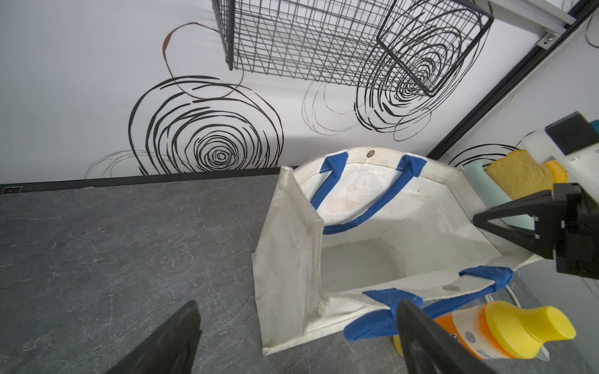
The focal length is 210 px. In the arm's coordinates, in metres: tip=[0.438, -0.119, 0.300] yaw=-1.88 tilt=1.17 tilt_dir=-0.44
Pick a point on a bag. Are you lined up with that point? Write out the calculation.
Bag: at (392, 242)
Spot straight below the gripper: (243, 352)
Gap right in the picture ≈ 0.280 m
Gap up in the picture ≈ 0.179 m
Picture right, in the arm's axes = (cos(yaw), sin(yaw)) = (cos(-1.88), sin(-1.88)) = (-0.304, -0.953)
Picture up, in the arm's axes = (-sin(yaw), cos(yaw)) = (0.953, -0.304)
Move = gap right * picture right + gap up * picture up = 0.280 * (-0.304, -0.953) + 0.179 * (0.953, -0.304) = (0.085, -0.321) m
Goal = tip + move = (0.438, -0.119) + (0.085, -0.321) = (0.523, -0.440) m
Length of the move = sqrt(0.085^2 + (-0.321)^2) = 0.332 m
Lined up (within 0.02 m)? 0.332 >= 0.02, so no
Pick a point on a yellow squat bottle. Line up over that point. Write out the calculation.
Yellow squat bottle: at (500, 330)
Spot straight below the gripper: (243, 352)
Gap right in the picture ≈ 0.267 m
Gap up in the picture ≈ 0.011 m
Picture right, in the arm's axes = (cos(yaw), sin(yaw)) = (cos(-1.88), sin(-1.88)) = (-0.304, -0.953)
Picture up, in the arm's axes = (-sin(yaw), cos(yaw)) = (0.953, -0.304)
Move = gap right * picture right + gap up * picture up = 0.267 * (-0.304, -0.953) + 0.011 * (0.953, -0.304) = (-0.071, -0.258) m
Goal = tip + move = (0.438, -0.119) + (-0.071, -0.258) = (0.367, -0.377) m
Length of the move = sqrt((-0.071)^2 + (-0.258)^2) = 0.268 m
Lined up before moving (within 0.02 m)? 0.268 >= 0.02, so no
